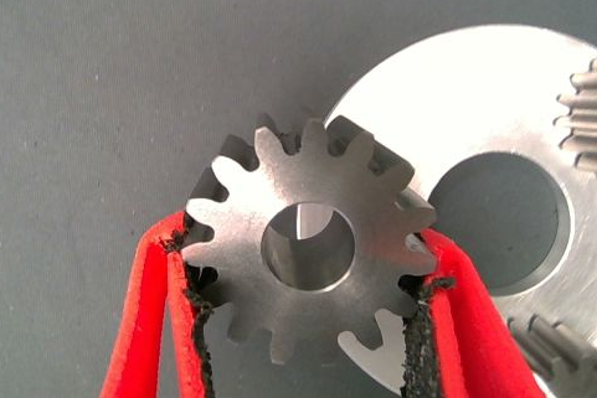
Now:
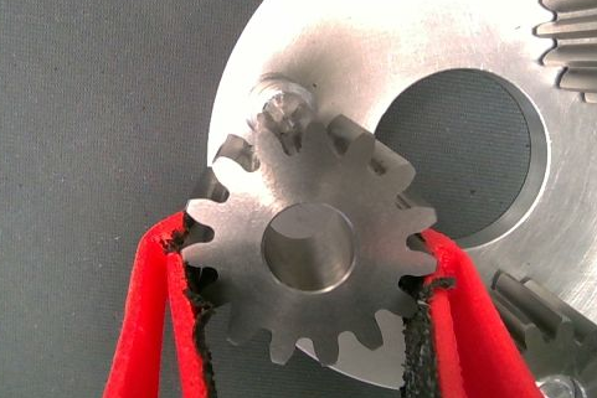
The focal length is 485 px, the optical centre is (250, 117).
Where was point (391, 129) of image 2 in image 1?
[440, 198]
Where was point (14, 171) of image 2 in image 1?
[152, 227]
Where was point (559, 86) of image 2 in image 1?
[577, 166]
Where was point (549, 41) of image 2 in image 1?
[566, 131]
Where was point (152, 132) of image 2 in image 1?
hidden
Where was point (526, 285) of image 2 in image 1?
[558, 329]
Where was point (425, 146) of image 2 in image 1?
[469, 212]
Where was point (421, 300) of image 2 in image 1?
on the gripper
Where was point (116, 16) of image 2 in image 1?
[231, 113]
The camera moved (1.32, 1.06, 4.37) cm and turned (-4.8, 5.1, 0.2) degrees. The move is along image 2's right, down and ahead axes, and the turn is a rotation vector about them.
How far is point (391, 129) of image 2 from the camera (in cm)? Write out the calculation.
Same point in image 1: (440, 198)
Lens distortion: small
Without the rotation = (440, 198) rotated by (4.8, -5.1, -0.2) degrees = (390, 154)
Shift in y = 154 − 129 = 25 px
Pixels from centre = 154 − 117 = 37 px
Depth = (focal length × move down − pixels from centre × move ahead) / shift = (485 × 1.06 − 37 × 4.37) / 25 = (514.1 − 161.69) / 25 = 352.41 / 25 = 14.1 cm
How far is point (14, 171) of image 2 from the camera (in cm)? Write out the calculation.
Same point in image 1: (152, 227)
Lens distortion: small
Without the rotation = (152, 227) rotated by (4.8, -5.1, -0.2) degrees = (108, 187)
Shift in x = 108 − 14 = 94 px
Pixels from centre = 108 − 250 = -142 px
Depth = (focal length × move right − pixels from centre × move ahead) / shift = (485 × 1.32 − (-142) × 4.37) / 94 = (640.2 − (-620.54)) / 94 = 1260.74 / 94 = 13.4 cm
